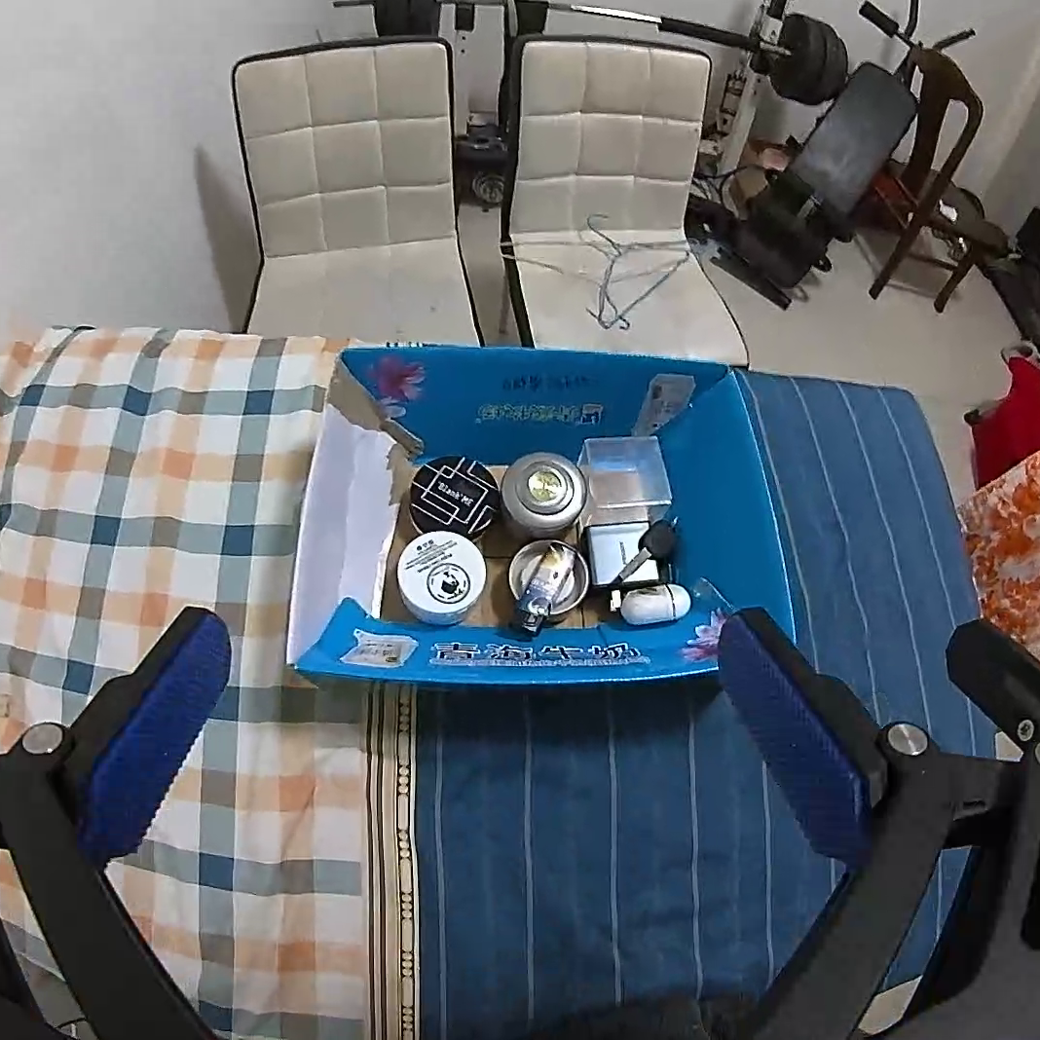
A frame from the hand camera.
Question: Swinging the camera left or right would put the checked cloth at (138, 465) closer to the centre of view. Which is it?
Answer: Left.

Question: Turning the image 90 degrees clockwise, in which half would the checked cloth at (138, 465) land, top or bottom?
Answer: Top.

